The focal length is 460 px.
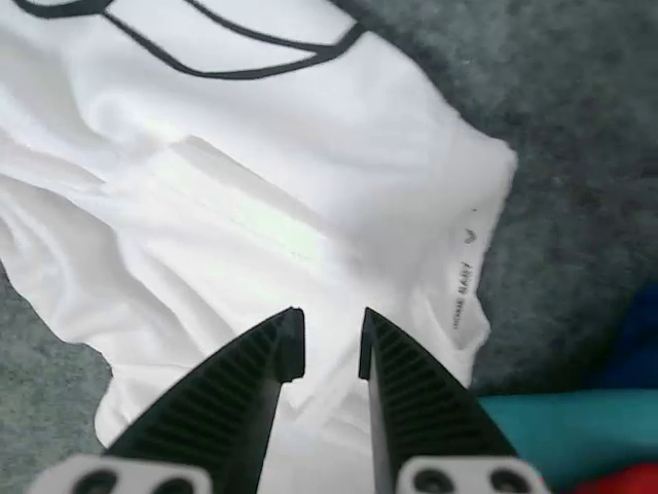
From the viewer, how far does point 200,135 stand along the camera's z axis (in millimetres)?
156

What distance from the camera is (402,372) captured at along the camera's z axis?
104 millimetres

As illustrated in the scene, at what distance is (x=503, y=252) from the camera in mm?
182

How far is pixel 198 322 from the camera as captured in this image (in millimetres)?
178

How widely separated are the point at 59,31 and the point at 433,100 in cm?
12.6

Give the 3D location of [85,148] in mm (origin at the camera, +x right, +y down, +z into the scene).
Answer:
(-84, -33, 155)

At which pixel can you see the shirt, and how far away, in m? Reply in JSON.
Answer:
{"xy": [236, 174], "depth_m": 0.157}

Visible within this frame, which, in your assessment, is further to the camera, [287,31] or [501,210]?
[501,210]

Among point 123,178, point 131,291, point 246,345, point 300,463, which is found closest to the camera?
point 246,345

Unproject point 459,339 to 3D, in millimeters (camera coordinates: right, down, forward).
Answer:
(43, 33, 165)

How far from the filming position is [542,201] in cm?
17.6

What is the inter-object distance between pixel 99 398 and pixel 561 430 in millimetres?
186

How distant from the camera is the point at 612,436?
16.5 centimetres

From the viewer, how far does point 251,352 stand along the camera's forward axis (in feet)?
0.35

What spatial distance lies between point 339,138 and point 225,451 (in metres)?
0.11

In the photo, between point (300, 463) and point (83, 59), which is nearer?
point (83, 59)

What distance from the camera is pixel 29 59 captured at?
150 millimetres

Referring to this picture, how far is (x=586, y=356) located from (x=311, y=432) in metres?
0.12
